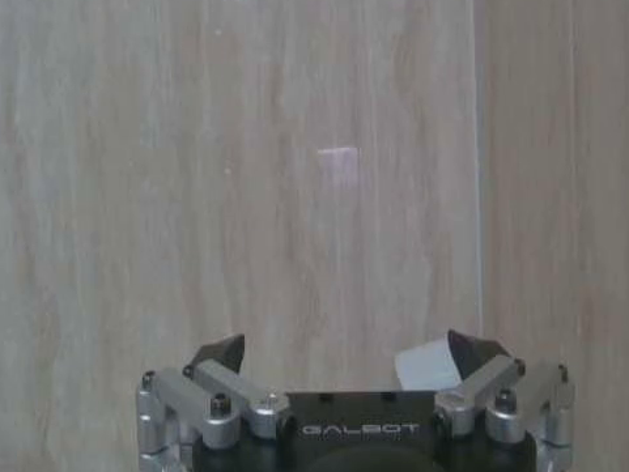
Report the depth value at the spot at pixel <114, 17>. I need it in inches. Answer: The spot at pixel <114, 17> sits about 26.3 in away.
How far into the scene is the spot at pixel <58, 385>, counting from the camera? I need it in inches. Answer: Approximately 27.8 in.
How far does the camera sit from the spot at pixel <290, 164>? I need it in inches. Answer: Close to 26.6 in.
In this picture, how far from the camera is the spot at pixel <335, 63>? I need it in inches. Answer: About 26.2 in.
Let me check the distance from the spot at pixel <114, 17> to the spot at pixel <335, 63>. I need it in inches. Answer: Just about 13.9 in.
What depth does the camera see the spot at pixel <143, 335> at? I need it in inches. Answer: 27.4 in.
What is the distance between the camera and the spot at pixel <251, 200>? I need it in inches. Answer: Depth: 26.8 in.
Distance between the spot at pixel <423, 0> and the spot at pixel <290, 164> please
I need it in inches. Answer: Straight line: 11.2 in.
